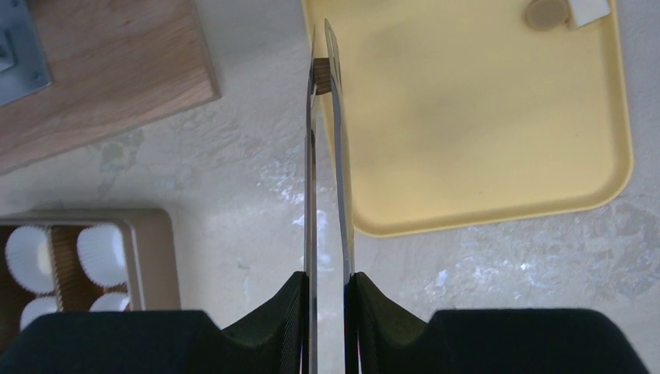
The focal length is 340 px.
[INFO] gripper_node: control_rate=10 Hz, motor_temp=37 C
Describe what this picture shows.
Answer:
A gripper with two thin fingers points over a mottled grey surface with a yellow tray, a wooden object and a brown box holding white round items.
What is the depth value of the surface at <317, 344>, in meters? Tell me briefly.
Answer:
Maybe 0.327 metres.
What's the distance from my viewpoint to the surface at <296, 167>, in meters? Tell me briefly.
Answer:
The depth is 0.311 metres.
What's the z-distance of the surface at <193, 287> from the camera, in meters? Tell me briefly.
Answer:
I'd say 0.351 metres.
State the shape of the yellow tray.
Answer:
Rectangular with rounded corners
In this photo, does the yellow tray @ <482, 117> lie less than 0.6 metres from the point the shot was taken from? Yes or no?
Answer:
Yes
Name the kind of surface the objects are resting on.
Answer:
They are on a mottled grey surface that looks like stone or concrete.
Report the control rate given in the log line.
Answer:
10 Hz
